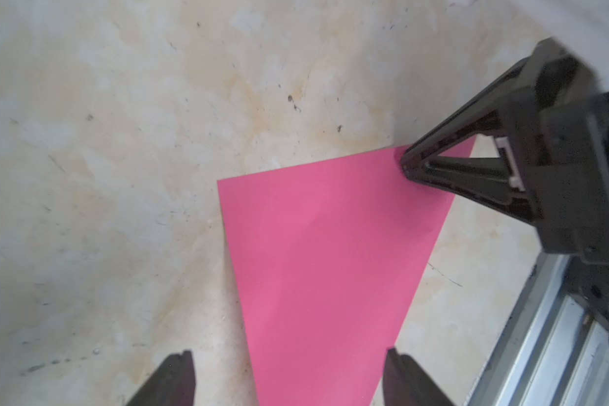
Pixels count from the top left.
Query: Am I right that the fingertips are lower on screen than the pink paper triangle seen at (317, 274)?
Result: Yes.
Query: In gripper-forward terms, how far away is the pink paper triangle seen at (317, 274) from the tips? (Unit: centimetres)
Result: About 8.8 cm.
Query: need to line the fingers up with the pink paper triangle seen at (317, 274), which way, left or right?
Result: Looks like right.
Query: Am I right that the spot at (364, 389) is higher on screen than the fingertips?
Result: No.
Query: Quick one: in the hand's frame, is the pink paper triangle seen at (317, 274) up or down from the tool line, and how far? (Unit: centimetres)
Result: The gripper should go 5.1 cm down.
